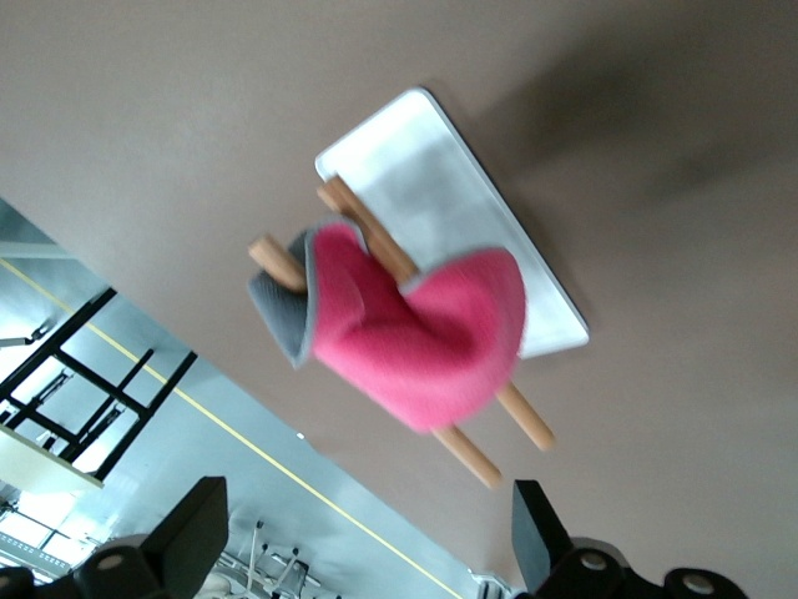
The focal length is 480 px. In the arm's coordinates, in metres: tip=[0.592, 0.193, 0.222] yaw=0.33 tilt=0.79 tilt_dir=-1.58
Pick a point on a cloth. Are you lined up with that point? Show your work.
Cloth: pixel (417, 331)
Spot straight below the gripper: (495, 152)
Gap right in the picture ≈ -0.016 m
Gap up in the picture ≈ -0.042 m
Picture right, in the arm's axes = (cos(yaw), sin(yaw)) = (cos(0.33), sin(0.33)) = (0.946, 0.324)
Picture up, in the arm's axes = (-sin(yaw), cos(yaw)) = (-0.324, 0.946)
Move = gap right × picture right + gap up × picture up = -0.016 × (0.946, 0.324) + (-0.042) × (-0.324, 0.946) = (-0.002, -0.045) m
Target = tip + move = (0.592, 0.193) + (-0.002, -0.045) = (0.590, 0.148) m
Distance to move = √((-0.002)² + (-0.045)²) = 0.045 m
Lined up (within 0.02 m)? 0.045 ≥ 0.02, so no
